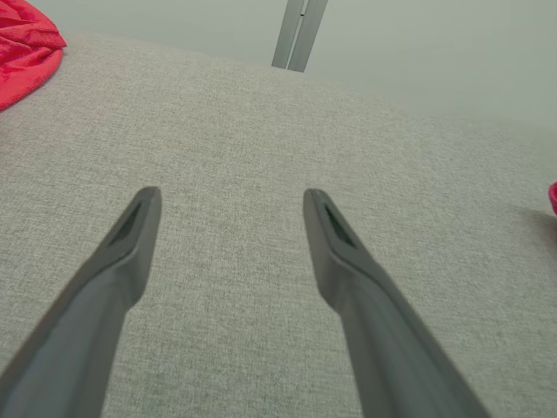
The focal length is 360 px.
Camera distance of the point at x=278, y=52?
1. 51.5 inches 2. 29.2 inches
2

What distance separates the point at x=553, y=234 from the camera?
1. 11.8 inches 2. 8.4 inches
1

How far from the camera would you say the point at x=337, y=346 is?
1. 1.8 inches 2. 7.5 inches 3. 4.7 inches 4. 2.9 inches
2

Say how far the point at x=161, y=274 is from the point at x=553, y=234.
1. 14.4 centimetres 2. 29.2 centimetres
2

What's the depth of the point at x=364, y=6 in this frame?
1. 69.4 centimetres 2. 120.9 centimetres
1

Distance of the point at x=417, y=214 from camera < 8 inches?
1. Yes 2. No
2

